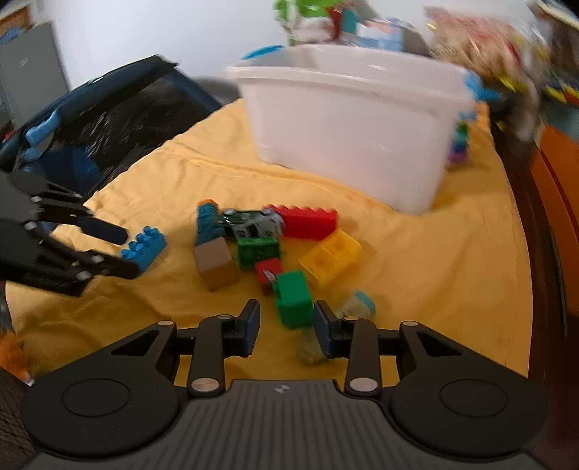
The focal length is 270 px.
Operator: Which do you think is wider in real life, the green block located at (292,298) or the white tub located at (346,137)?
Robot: white tub
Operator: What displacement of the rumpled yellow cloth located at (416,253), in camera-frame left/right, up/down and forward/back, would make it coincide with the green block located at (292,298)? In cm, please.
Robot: 11.2 to the left, 2.6 down and 4.6 back
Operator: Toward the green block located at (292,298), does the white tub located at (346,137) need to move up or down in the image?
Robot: down
